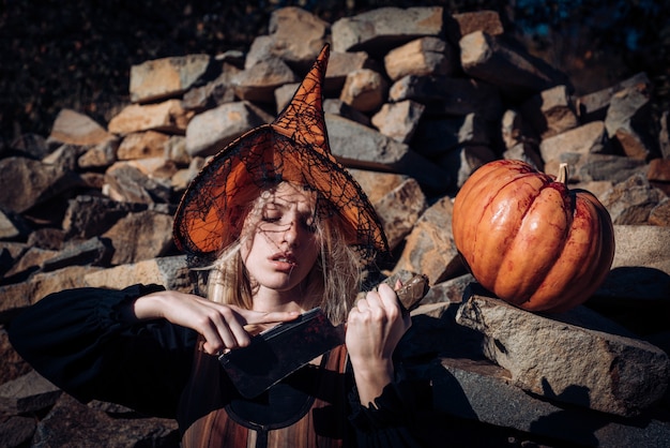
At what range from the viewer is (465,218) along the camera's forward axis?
7.57 feet

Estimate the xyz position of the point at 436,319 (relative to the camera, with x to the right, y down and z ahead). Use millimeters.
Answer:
(571, 541, 2586)

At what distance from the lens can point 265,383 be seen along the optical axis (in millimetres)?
1630

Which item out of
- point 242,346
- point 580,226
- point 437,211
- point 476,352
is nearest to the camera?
point 242,346

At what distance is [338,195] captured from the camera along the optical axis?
2045 millimetres

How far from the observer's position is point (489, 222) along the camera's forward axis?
214 centimetres

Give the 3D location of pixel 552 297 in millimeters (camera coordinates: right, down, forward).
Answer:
(989, 333, 2080)

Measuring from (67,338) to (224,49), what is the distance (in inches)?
227

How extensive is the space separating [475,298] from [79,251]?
107 inches

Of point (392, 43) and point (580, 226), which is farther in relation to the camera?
point (392, 43)

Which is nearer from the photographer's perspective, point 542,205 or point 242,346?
point 242,346

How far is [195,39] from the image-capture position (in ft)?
22.2

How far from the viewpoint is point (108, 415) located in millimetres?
2574

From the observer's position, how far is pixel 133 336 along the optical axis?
182 cm

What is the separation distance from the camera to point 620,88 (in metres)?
4.33

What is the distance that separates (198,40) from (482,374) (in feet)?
20.7

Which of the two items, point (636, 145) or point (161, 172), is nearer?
point (636, 145)

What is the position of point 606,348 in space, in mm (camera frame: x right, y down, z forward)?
(1167, 536, 1969)

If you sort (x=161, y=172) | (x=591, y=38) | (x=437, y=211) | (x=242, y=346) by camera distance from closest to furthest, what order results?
(x=242, y=346) < (x=437, y=211) < (x=161, y=172) < (x=591, y=38)

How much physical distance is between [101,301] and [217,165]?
699 mm

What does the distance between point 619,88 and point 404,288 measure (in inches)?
155

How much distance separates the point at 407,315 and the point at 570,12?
6684mm

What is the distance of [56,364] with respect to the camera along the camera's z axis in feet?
5.70
